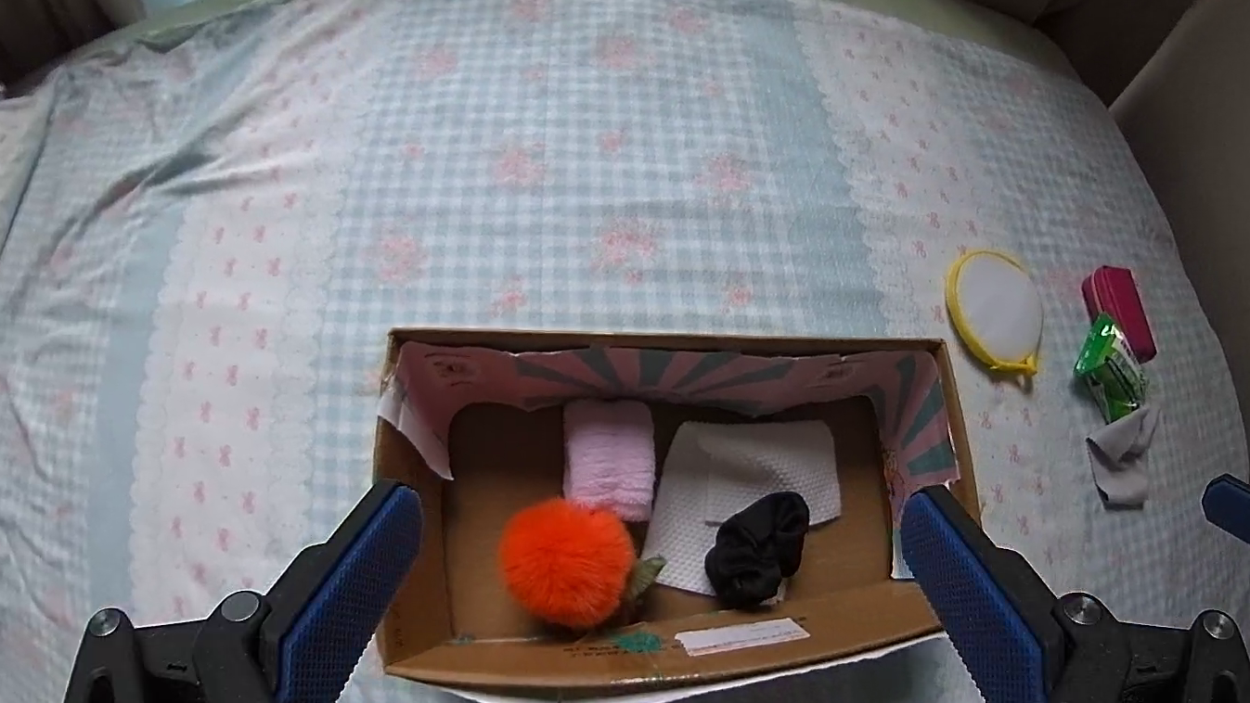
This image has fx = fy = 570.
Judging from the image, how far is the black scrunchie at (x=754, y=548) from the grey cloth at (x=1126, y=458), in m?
Estimated: 0.405m.
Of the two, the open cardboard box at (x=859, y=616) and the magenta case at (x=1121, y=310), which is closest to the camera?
The open cardboard box is nearer the lens.
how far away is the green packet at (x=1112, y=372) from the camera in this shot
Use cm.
40.4cm, roughly.
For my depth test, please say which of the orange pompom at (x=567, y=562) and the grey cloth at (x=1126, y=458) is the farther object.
The grey cloth is farther.
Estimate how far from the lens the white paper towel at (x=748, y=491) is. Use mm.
It's about 361mm away.
